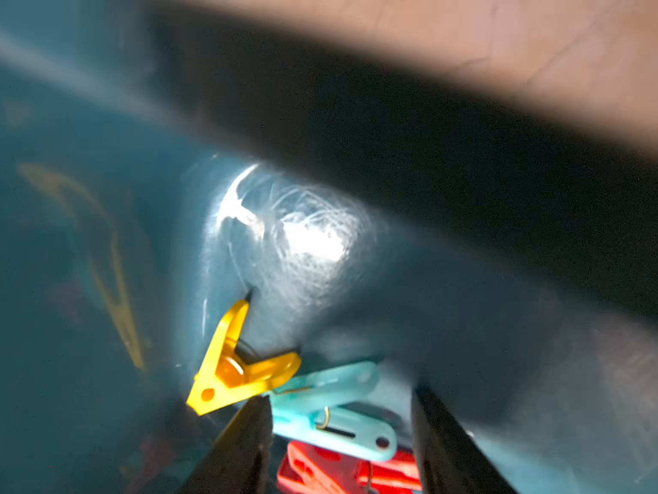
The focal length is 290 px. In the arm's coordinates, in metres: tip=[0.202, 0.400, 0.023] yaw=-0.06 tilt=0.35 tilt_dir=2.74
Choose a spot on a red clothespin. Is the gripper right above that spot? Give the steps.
Red clothespin: at (320, 480)
Going straight down, the gripper lands at: (342, 407)
Error right in the image ~ -0.007 m
Error up in the image ~ -0.030 m
Image right, in the arm's axes = (cos(yaw), sin(yaw)) = (cos(-0.06), sin(-0.06)) = (0.998, -0.060)
Image up, in the arm's axes = (-sin(yaw), cos(yaw)) = (0.060, 0.998)
Move = error right * image right + error up * image up = -0.007 * (0.998, -0.060) + (-0.030) * (0.060, 0.998) = (-0.009, -0.030) m
New position = tip + move = (0.202, 0.400) + (-0.009, -0.030) = (0.193, 0.370) m
Length of the move = sqrt((-0.009)**2 + (-0.030)**2) = 0.031 m
Lined up (within 0.02 m)? 0.031 >= 0.02, so no
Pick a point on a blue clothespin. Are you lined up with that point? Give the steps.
Blue clothespin: at (311, 420)
Going straight down, the gripper lands at: (342, 407)
Error right in the image ~ -0.012 m
Error up in the image ~ -0.007 m
Image right, in the arm's axes = (cos(yaw), sin(yaw)) = (cos(-0.06), sin(-0.06)) = (0.998, -0.060)
Image up, in the arm's axes = (-sin(yaw), cos(yaw)) = (0.060, 0.998)
Move = error right * image right + error up * image up = -0.012 * (0.998, -0.060) + (-0.007) * (0.060, 0.998) = (-0.012, -0.006) m
New position = tip + move = (0.202, 0.400) + (-0.012, -0.006) = (0.190, 0.394) m
Length of the move = sqrt((-0.012)**2 + (-0.006)**2) = 0.013 m
Lined up (within 0.02 m)? 0.013 < 0.02, so yes
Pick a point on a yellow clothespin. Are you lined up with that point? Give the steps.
Yellow clothespin: at (228, 380)
Going straight down, the gripper lands at: (342, 407)
Error right in the image ~ -0.040 m
Error up in the image ~ 0.006 m
Image right, in the arm's axes = (cos(yaw), sin(yaw)) = (cos(-0.06), sin(-0.06)) = (0.998, -0.060)
Image up, in the arm's axes = (-sin(yaw), cos(yaw)) = (0.060, 0.998)
Move = error right * image right + error up * image up = -0.040 * (0.998, -0.060) + 0.006 * (0.060, 0.998) = (-0.040, 0.008) m
New position = tip + move = (0.202, 0.400) + (-0.040, 0.008) = (0.162, 0.408) m
Length of the move = sqrt((-0.040)**2 + 0.008**2) = 0.041 m
Lined up (within 0.02 m)? 0.041 >= 0.02, so no
